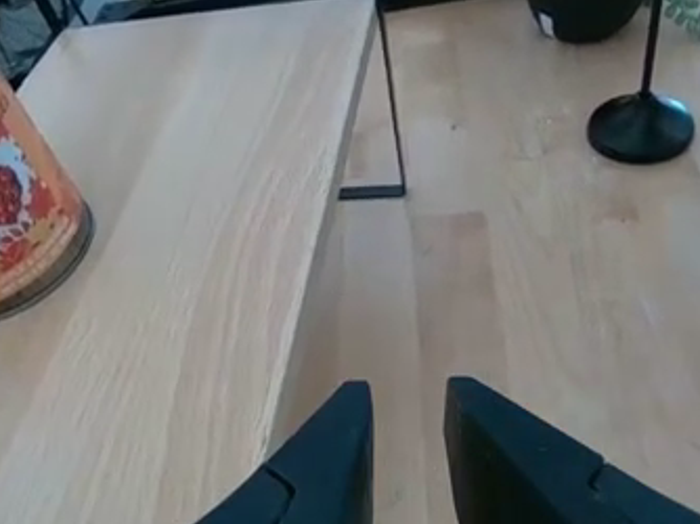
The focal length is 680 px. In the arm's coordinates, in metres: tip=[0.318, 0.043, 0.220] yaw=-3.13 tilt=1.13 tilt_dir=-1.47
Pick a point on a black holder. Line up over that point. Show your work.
Black holder: pixel (642, 126)
Where the gripper would land: below the image
Error right in the image ≈ 0.161 m
Error up in the image ≈ 0.333 m
Image right, in the arm's axes = (cos(yaw), sin(yaw)) = (cos(-3.13), sin(-3.13)) = (-1.000, -0.012)
Image up, in the arm's axes = (-sin(yaw), cos(yaw)) = (0.012, -1.000)
Move = error right × image right + error up × image up = 0.161 × (-1.000, -0.012) + 0.333 × (0.012, -1.000) = (-0.157, -0.335) m
Target = tip + move = (0.318, 0.043) + (-0.157, -0.335) = (0.161, -0.292) m
Distance to move = √((-0.157)² + (-0.335)²) = 0.370 m
Already lined up (within 0.02 m)? 0.370 ≥ 0.02, so no
